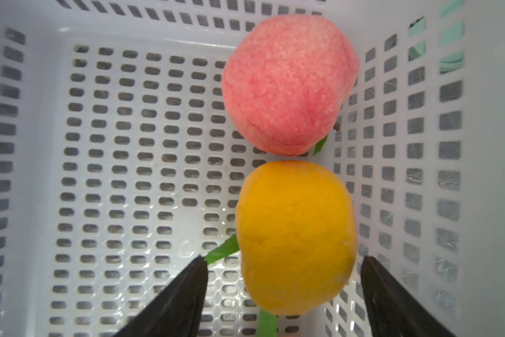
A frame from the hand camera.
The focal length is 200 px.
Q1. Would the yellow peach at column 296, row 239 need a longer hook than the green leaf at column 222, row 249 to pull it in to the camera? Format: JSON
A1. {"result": "no"}

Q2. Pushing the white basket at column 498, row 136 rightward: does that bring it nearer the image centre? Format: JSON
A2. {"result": "no"}

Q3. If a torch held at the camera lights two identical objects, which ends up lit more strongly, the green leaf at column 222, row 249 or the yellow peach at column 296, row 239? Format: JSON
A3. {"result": "the yellow peach"}

